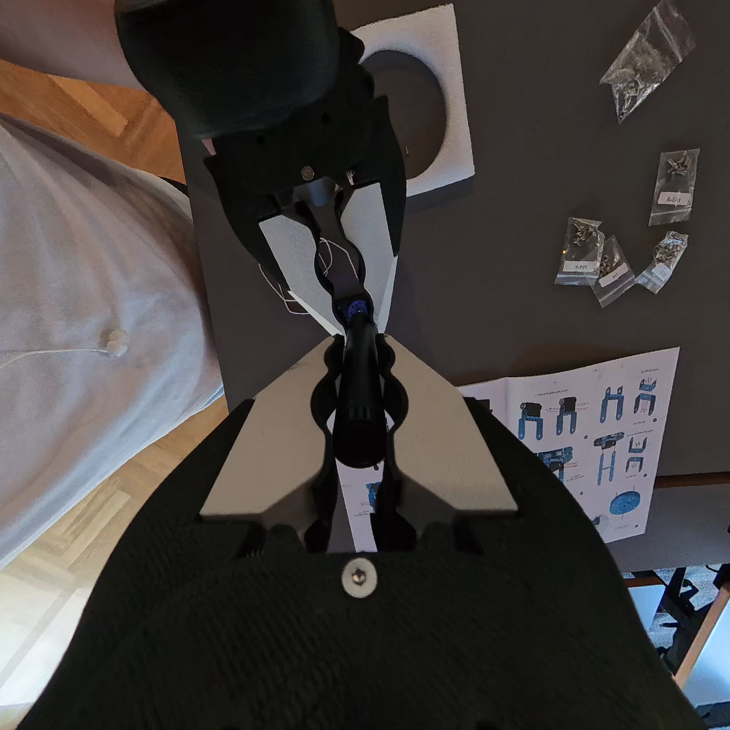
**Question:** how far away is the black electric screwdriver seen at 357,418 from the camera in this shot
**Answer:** 4 inches

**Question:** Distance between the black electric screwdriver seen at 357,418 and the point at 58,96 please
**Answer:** 67 inches

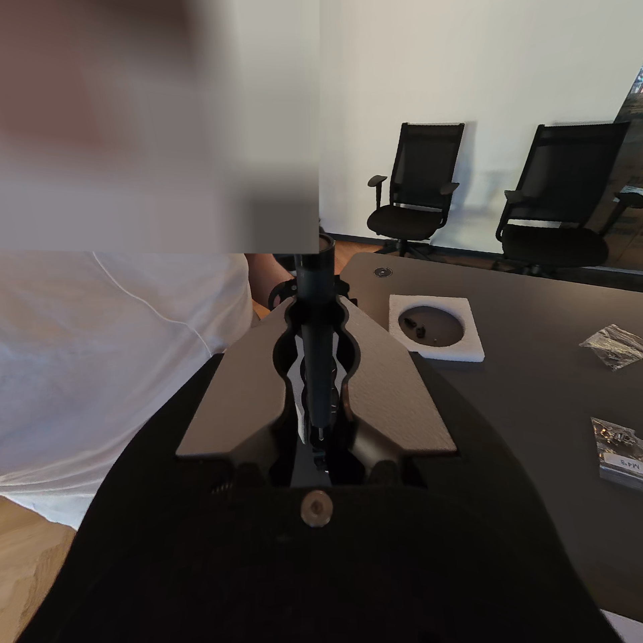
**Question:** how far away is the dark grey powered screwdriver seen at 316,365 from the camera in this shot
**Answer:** 6 inches

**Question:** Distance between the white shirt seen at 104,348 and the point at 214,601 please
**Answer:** 10 inches

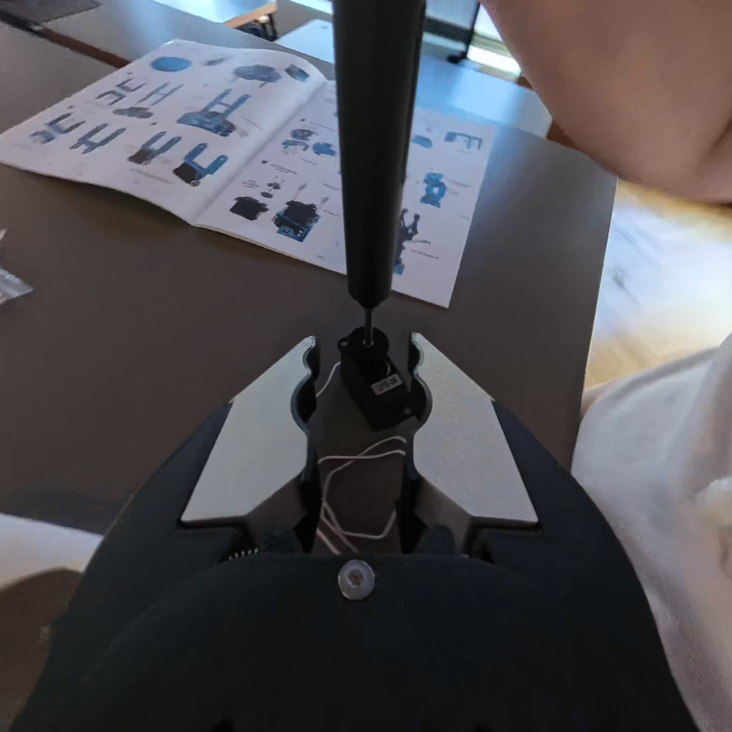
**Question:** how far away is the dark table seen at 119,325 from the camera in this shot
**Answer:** 8 inches

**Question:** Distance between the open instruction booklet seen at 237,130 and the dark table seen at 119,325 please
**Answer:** 9 inches

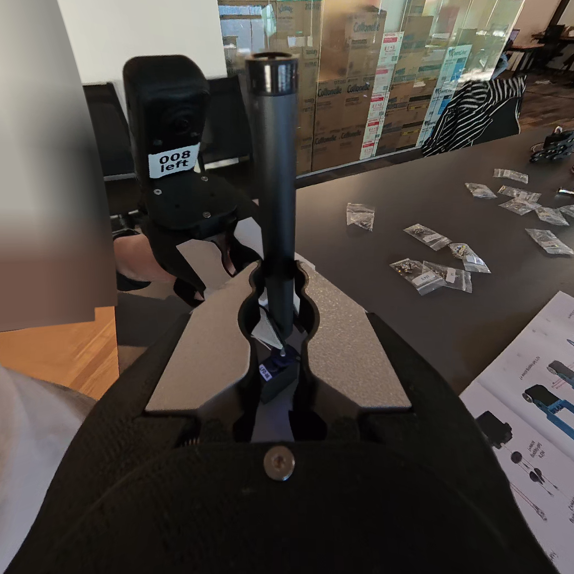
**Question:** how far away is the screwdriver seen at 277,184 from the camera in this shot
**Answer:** 4 inches

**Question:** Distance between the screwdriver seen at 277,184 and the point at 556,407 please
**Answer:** 12 inches

